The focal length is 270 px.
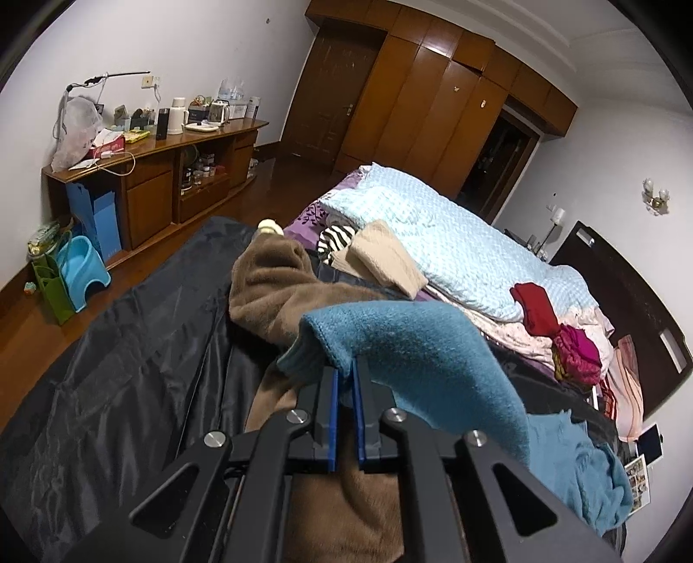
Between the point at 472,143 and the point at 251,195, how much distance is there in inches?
98.85

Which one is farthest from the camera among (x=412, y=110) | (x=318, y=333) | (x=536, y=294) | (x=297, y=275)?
(x=412, y=110)

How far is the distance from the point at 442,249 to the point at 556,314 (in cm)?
77.7

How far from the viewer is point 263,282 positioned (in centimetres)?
31.7

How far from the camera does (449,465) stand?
0.063 meters

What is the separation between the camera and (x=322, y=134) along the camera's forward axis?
3.204 m

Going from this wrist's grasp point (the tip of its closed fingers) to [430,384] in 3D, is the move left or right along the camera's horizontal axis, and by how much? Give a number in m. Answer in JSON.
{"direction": "right", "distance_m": 0.045}

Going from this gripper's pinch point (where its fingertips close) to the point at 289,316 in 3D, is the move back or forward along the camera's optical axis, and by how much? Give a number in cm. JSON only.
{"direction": "forward", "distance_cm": 11.8}

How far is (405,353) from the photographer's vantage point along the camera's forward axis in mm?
123

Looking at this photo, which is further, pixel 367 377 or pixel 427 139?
pixel 427 139

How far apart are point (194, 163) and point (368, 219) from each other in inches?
57.72

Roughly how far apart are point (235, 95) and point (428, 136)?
6.890ft

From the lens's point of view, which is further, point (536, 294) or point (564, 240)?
point (564, 240)

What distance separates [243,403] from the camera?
23.6 cm

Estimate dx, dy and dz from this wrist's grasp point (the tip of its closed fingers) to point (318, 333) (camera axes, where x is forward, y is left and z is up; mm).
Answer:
(-12, 10, 18)

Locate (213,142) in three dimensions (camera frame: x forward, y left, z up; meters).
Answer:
(1.611, 0.972, 1.163)

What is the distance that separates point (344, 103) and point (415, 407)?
3788 millimetres

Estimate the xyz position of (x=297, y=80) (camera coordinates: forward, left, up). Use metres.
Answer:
(2.739, 0.600, 2.964)

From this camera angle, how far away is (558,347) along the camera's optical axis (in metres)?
0.884

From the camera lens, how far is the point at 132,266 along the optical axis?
1.136 metres

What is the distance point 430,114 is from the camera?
236.9cm

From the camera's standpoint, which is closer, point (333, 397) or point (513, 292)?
point (333, 397)

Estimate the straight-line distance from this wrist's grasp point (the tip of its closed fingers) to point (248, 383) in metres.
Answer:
0.165

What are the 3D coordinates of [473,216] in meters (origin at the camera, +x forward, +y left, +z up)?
(1.662, -0.944, 0.558)

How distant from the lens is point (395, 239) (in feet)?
2.580

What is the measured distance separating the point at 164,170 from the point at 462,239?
1.672 meters

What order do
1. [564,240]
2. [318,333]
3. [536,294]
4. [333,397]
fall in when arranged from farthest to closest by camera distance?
[564,240] > [536,294] > [318,333] > [333,397]
